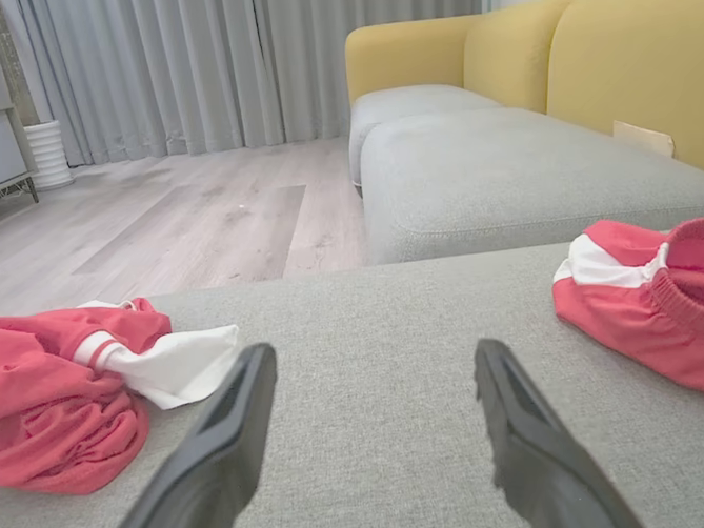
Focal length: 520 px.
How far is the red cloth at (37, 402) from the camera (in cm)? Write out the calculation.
Actual span: about 10.3 cm
Opposite edges: (19, 487), (58, 310)
Span in the image = sqrt((58 - 19)^2 + (487 - 310)^2) = 181 px
Depth = focal length * actual span / span in the image = 520 * 10.3 / 181 = 29.6 cm
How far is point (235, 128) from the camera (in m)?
3.735
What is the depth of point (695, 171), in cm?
80.9
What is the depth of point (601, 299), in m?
0.315
